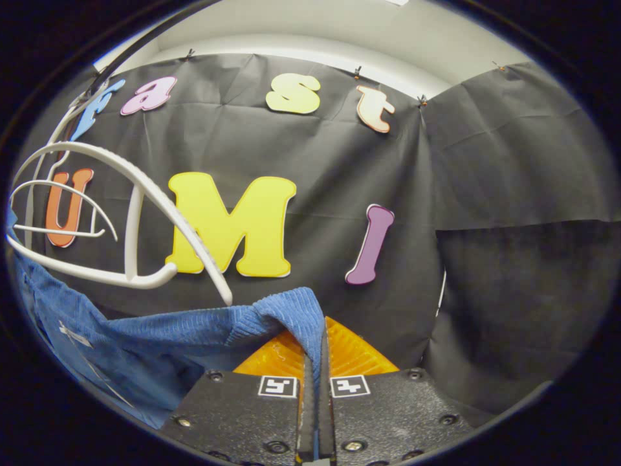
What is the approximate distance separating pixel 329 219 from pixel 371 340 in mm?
510

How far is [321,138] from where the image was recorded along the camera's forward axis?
0.586 meters

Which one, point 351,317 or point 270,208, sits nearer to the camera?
point 270,208

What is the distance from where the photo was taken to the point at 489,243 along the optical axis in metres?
0.497

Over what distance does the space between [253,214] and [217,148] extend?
0.235 m

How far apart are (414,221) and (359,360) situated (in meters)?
0.740

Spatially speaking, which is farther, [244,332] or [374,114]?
[374,114]

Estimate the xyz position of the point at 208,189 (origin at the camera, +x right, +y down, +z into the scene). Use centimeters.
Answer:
(-26.0, -12.7, 47.6)

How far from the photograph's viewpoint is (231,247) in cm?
50.0

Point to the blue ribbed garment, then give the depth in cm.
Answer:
(171, 336), 10.5 cm

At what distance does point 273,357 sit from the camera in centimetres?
8.6

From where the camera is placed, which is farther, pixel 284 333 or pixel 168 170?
pixel 168 170

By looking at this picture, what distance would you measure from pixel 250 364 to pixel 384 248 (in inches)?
25.39

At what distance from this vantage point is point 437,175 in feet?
2.365

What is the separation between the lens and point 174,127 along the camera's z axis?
0.431 m

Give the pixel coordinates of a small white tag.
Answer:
(68, 332)

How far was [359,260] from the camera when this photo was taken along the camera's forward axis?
2.038 feet

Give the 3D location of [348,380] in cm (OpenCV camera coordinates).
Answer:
(1.4, 6.4, 5.9)

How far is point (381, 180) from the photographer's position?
2.162 ft
